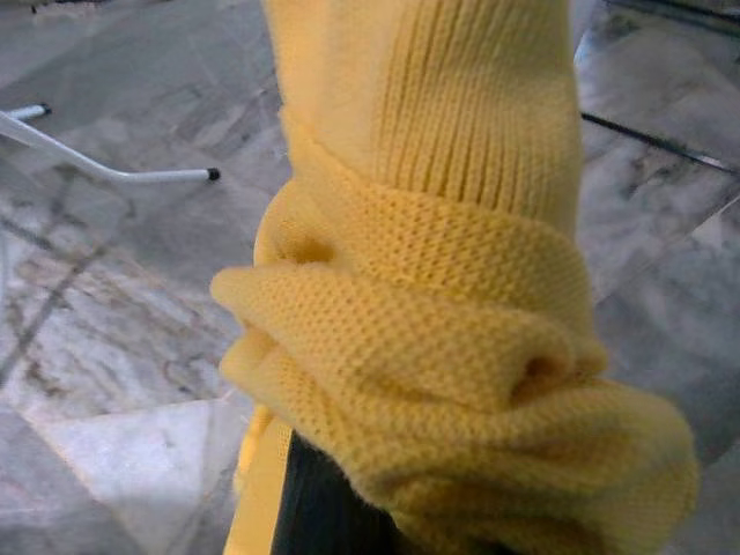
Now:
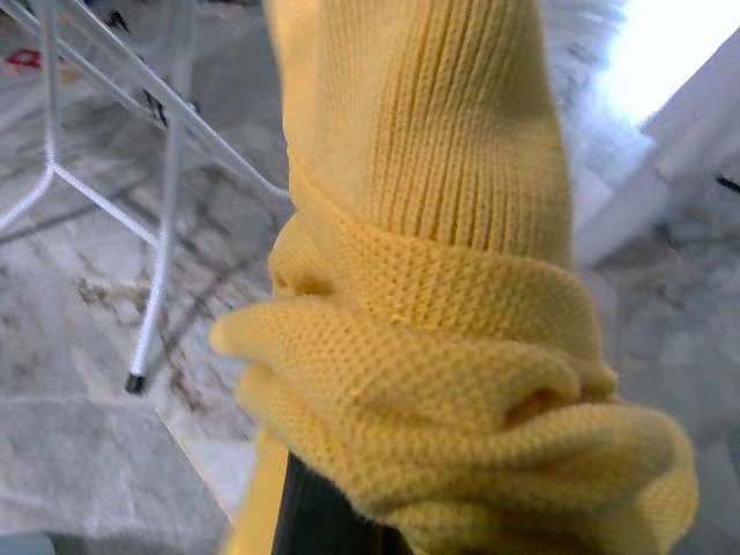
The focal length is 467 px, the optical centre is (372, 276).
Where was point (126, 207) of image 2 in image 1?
out of view
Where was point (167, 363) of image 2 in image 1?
[22, 357]
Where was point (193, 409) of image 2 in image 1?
[51, 395]
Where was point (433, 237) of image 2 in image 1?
moved
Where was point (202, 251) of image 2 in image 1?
[58, 246]
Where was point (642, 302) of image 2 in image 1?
hidden
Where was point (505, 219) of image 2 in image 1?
moved
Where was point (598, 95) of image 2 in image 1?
hidden
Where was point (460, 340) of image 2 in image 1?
moved
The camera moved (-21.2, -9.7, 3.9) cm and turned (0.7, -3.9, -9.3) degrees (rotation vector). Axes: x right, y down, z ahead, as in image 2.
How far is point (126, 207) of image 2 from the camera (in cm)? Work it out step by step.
Match in image 1: out of view, so can't triangulate
Estimated depth ≈ 100.3 cm
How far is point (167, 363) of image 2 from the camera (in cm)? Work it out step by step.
Match in image 1: (22, 357)
Lens distortion: small
Without the rotation = (22, 357) rotated by (-0.7, 3.9, 9.3) degrees = (60, 306)
Shift in x = 60 - 167 = -107 px
Pixels from centre = 60 - 372 = -312 px
Depth = (focal length * move right - pixels from centre * move ahead) / shift = (467 * (-21.2) - (-312) * 3.9) / (-107) = (-9900.4 - (-1216.8)) / (-107) = -8683.6 / (-107) = 81.2 cm
